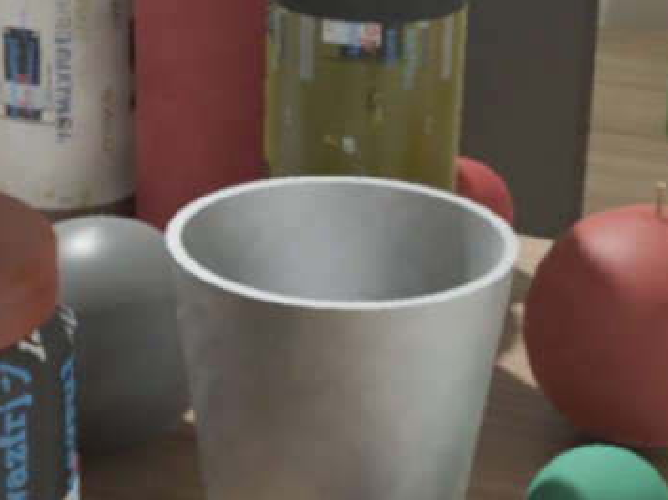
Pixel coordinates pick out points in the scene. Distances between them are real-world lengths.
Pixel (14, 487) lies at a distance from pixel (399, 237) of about 17.8 centimetres.
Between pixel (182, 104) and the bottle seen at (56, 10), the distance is 5.7 centimetres.
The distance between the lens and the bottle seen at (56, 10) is 70.2 centimetres.
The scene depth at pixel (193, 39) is 67.5 centimetres.
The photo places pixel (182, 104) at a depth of 68.6 centimetres.
